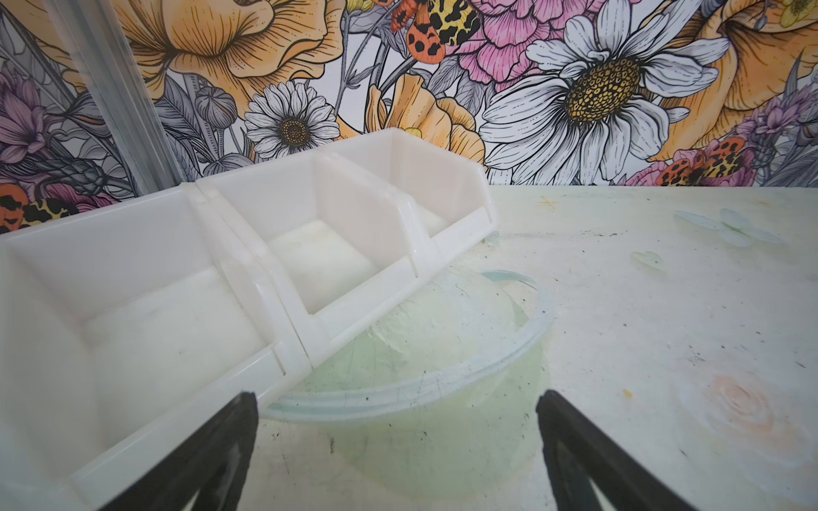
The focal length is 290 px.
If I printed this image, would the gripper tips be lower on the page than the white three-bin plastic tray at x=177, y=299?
Yes.
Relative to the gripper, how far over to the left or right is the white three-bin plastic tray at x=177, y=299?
Measured sideways from the fingers, the position of the white three-bin plastic tray is 195 millimetres to the left.
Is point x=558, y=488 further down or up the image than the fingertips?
Point x=558, y=488 is further down in the image.
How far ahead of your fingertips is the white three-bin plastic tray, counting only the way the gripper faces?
Looking down the gripper's axis, the fingertips are behind the white three-bin plastic tray by 151 millimetres.
